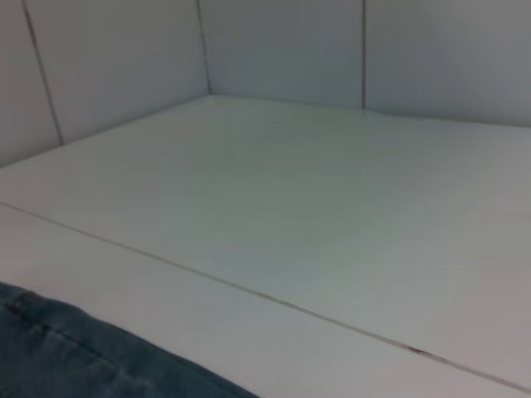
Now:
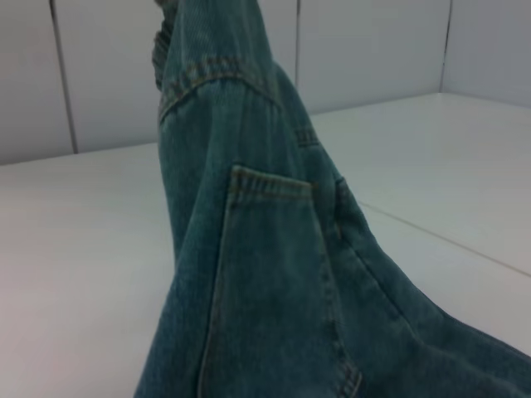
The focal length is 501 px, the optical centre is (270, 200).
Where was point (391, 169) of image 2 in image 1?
[145, 193]
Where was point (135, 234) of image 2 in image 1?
out of view
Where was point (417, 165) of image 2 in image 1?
[172, 184]
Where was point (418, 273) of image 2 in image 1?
[140, 308]
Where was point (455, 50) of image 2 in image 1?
[215, 55]
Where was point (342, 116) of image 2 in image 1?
[112, 136]
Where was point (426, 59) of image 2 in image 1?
[189, 66]
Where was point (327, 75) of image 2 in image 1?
[87, 98]
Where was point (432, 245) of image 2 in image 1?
[161, 274]
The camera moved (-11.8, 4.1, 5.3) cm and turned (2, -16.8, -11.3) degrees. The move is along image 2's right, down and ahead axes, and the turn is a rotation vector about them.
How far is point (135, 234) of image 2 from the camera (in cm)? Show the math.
In image 1: out of view, so can't triangulate
Depth: about 46.8 cm
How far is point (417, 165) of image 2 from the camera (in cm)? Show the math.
In image 1: (172, 184)
Lens distortion: small
Without the rotation = (172, 184) rotated by (-2, 16.8, 11.3) degrees = (323, 197)
Parallax in x = 323 - 417 = -94 px
Pixels from centre = 323 - 270 = 53 px
Depth = (focal length * move right - pixels from centre * move ahead) / parallax = (501 * (-11.8) - 53 * 5.3) / (-94) = (-5911.8 - 280.9) / (-94) = -6192.7 / (-94) = 65.9 cm
